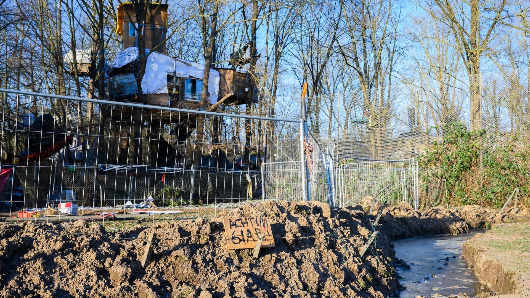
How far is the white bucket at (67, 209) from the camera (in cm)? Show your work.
Opposite edges: (58, 207), (77, 209)
Actual span ≈ 37.1 cm
Span in pixels = √((77 - 58)² + (209 - 207)²) = 19 px
Focal length ≈ 420 px
Depth = focal length · actual span / span in pixels = 420 · 37.1 / 19 = 820.1 cm
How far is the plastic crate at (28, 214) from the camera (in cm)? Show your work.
Opposite edges: (17, 214), (35, 214)
Actual span ≈ 32.5 cm
Span in pixels = 35 - 17 = 18 px
Depth = focal length · actual span / span in pixels = 420 · 32.5 / 18 = 758.3 cm
